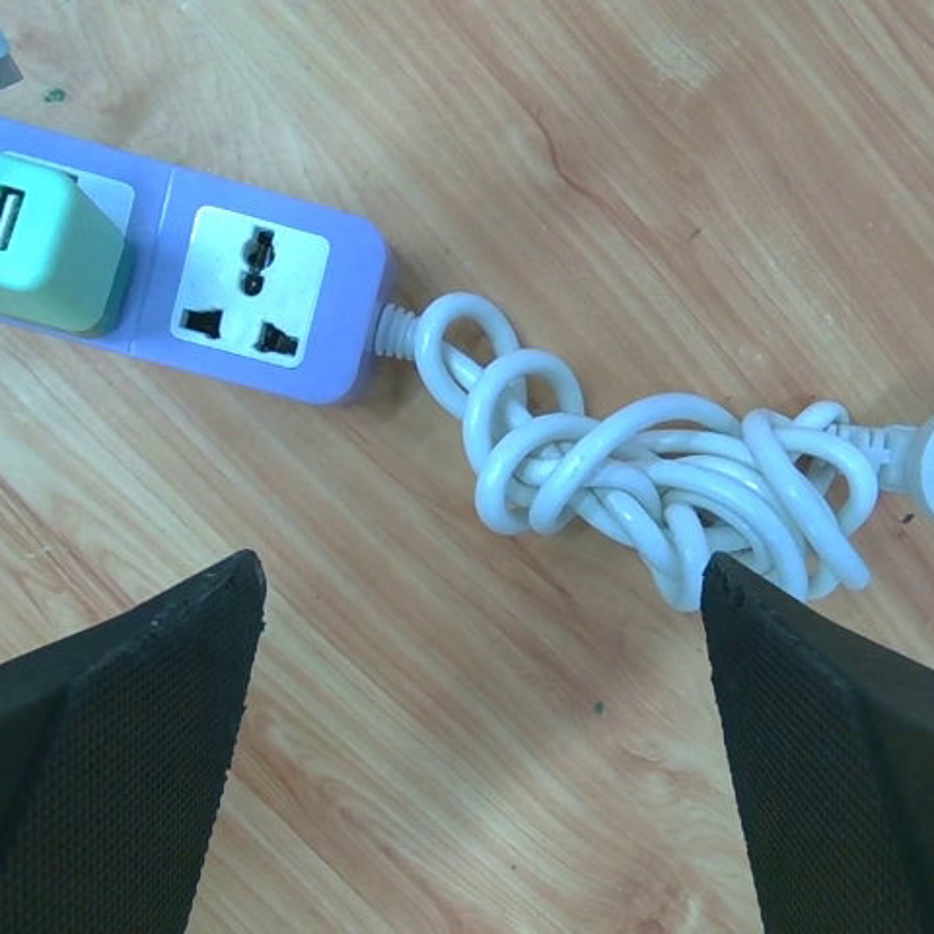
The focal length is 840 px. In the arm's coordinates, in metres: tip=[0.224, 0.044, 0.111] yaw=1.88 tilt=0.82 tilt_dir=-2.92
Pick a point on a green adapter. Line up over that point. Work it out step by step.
Green adapter: pixel (8, 244)
Going straight down, the gripper lands at: (463, 511)
Error right in the picture ≈ -0.090 m
Error up in the picture ≈ 0.061 m
Picture right, in the arm's axes = (cos(yaw), sin(yaw)) = (cos(1.88), sin(1.88)) = (-0.304, 0.953)
Picture up, in the arm's axes = (-sin(yaw), cos(yaw)) = (-0.953, -0.304)
Move = error right × picture right + error up × picture up = -0.090 × (-0.304, 0.953) + 0.061 × (-0.953, -0.304) = (-0.031, -0.104) m
Goal = tip + move = (0.224, 0.044) + (-0.031, -0.104) = (0.193, -0.060) m
Distance to move = √((-0.031)² + (-0.104)²) = 0.109 m
Lined up already (within 0.02 m)? 0.109 ≥ 0.02, so no
